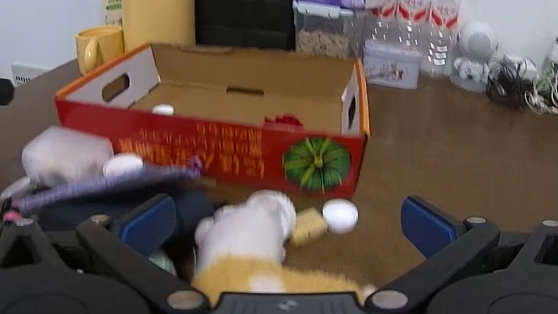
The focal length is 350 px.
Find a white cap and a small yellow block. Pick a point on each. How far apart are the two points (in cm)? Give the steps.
White cap: at (341, 214), depth ≈ 27.9 cm
Small yellow block: at (310, 224), depth ≈ 26.4 cm
Offset across the image ≈ 2.7 cm
Depth offset = 27.9 - 26.4 = 1.5 cm
Total distance = sqrt(offset across the image^2 + depth offset^2) = sqrt(2.7^2 + 1.5^2) = 3.1 cm
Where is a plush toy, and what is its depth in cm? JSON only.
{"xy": [240, 243], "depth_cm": 19.3}
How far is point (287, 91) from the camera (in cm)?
51.4
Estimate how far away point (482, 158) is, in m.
0.39
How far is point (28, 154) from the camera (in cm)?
26.9
